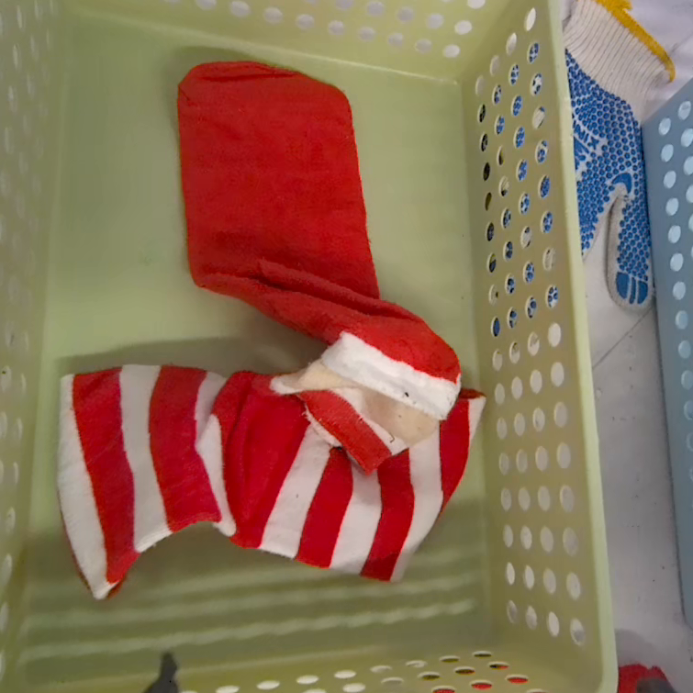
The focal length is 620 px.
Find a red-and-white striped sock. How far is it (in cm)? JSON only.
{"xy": [184, 447], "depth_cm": 21.6}
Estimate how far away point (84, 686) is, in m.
0.230
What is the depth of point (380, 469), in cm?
27.3
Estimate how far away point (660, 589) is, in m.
0.321
